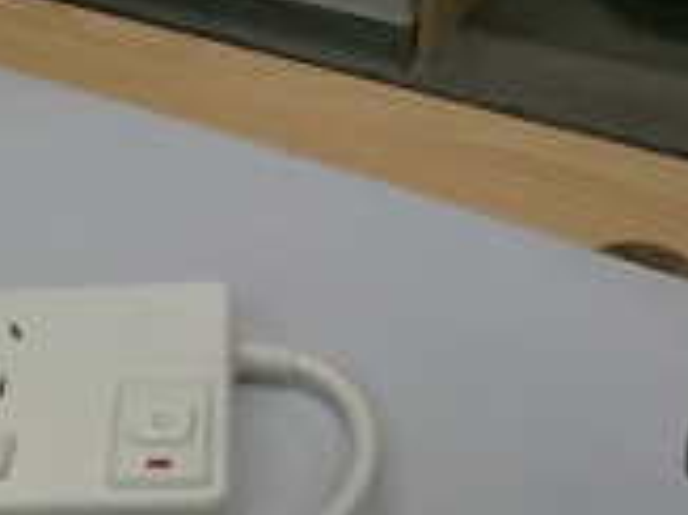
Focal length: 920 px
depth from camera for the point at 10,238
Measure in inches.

Its depth is about 14.0 in.

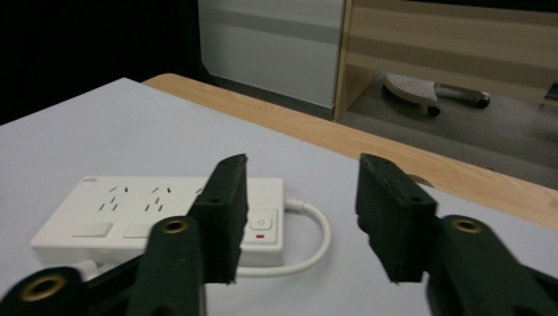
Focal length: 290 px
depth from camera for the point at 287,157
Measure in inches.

Its depth is about 14.2 in.

